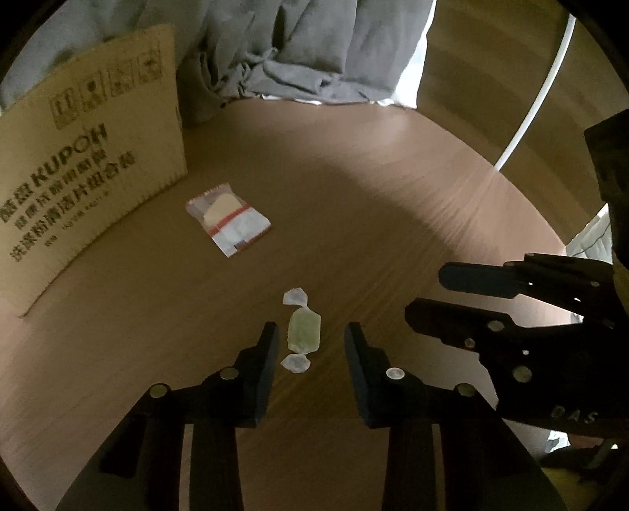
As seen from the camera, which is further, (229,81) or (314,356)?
(229,81)

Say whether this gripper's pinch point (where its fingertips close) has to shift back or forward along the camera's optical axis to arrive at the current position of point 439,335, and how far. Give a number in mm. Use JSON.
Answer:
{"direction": "back", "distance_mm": 37}

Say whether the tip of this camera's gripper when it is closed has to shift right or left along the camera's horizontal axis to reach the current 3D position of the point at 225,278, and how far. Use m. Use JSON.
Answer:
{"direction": "left", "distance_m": 0.058}

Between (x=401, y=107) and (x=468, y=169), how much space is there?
0.22m

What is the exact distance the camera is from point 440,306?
0.10m

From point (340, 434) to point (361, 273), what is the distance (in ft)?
0.37

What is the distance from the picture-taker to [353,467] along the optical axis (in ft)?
0.34

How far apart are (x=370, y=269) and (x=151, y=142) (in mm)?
200

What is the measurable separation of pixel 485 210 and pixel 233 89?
1.331 feet

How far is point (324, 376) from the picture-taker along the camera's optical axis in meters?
0.13

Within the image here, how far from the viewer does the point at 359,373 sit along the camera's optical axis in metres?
0.08

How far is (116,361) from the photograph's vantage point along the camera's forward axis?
0.355 feet

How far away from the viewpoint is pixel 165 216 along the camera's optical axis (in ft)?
0.56

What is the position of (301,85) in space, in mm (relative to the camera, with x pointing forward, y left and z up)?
(316, 18, 297)

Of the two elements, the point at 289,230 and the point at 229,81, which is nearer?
the point at 289,230

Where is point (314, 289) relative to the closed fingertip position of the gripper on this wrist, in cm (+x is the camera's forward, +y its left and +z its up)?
(3.2, -0.2, 2.0)

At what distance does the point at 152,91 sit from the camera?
0.11 meters

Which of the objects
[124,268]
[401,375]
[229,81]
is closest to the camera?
[401,375]

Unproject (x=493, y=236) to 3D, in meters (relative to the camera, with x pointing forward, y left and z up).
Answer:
(0.245, -0.234, 0.040)

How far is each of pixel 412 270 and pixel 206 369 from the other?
0.551 feet

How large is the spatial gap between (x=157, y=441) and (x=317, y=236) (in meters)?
0.17

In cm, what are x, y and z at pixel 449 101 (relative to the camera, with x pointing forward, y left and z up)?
(36.2, -29.2, 35.1)

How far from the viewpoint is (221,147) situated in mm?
233

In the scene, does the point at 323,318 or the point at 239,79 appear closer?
the point at 323,318

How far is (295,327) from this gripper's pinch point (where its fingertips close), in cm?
1.2

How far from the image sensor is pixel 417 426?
51 mm

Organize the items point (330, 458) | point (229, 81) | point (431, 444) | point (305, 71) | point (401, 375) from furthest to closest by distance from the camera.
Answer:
point (305, 71)
point (229, 81)
point (330, 458)
point (401, 375)
point (431, 444)
